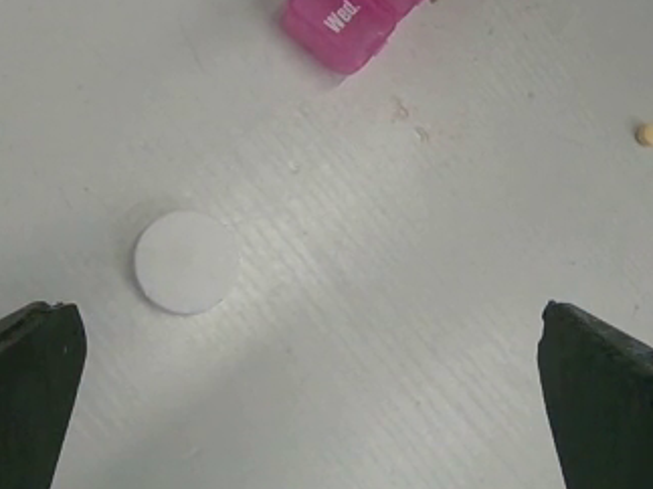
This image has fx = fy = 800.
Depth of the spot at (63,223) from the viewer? 29.1 centimetres
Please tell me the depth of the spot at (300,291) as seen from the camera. 31.2 centimetres
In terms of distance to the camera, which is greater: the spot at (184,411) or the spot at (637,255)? the spot at (637,255)
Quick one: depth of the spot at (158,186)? 30.1 centimetres
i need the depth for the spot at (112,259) 29.4 centimetres
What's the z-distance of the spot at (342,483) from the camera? 30.9 centimetres
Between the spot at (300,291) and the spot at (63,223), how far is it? 9.3 centimetres
